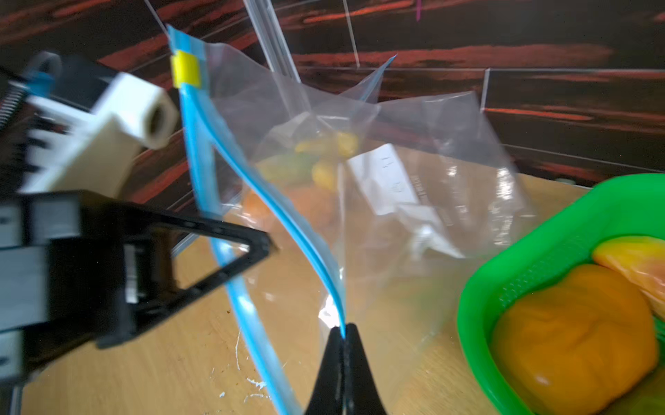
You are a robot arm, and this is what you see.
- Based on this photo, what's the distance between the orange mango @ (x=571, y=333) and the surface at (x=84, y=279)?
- Roughly 30 centimeters.
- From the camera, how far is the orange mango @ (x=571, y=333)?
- Roughly 18 centimeters.
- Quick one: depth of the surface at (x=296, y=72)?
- Roughly 59 centimeters.
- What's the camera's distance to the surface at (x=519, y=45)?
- Roughly 28 centimeters.
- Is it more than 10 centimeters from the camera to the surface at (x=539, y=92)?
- Yes.
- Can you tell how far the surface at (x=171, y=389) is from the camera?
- Roughly 30 centimeters.
